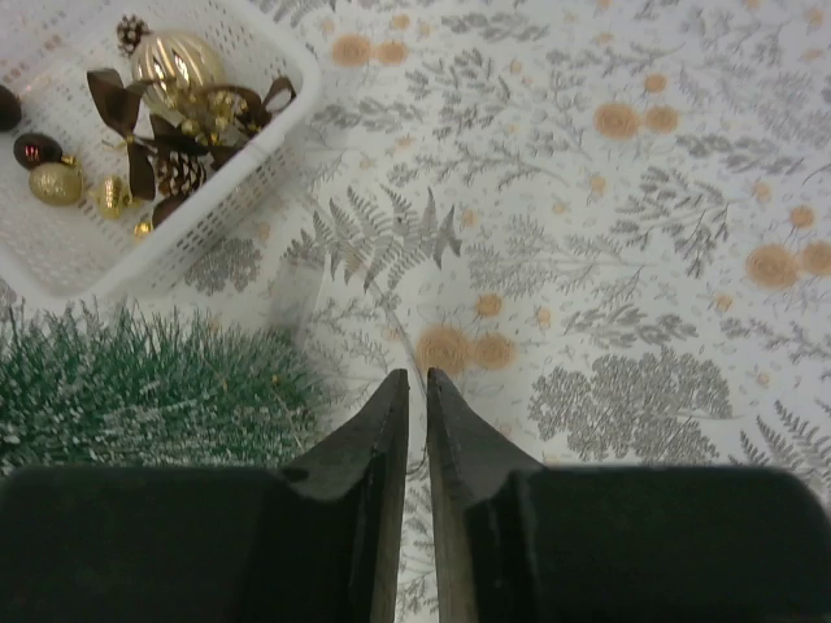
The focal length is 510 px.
(1) If a robot cleared objects in order of distance from the camera, farthest first, would the tree seen at 143,390 be cleared before the gold bauble seen at 175,65?
Solution: no
(2) If this image were spun half a turn, would the gripper appear left of the gold bauble seen at 175,65?
Solution: yes
